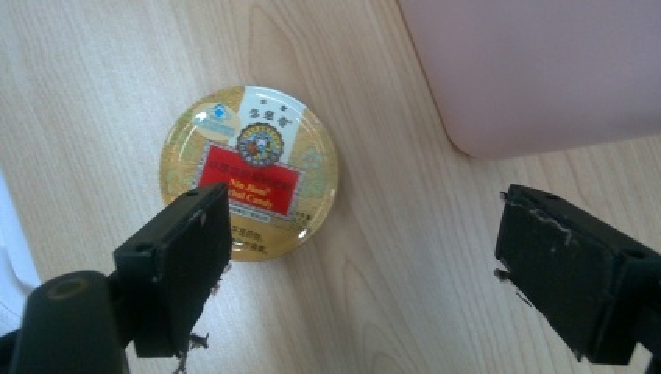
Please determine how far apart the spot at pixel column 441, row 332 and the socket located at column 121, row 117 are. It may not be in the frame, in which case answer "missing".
missing
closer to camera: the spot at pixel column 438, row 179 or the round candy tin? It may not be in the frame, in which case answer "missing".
The round candy tin.
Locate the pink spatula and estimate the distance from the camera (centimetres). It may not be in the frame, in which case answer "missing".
missing
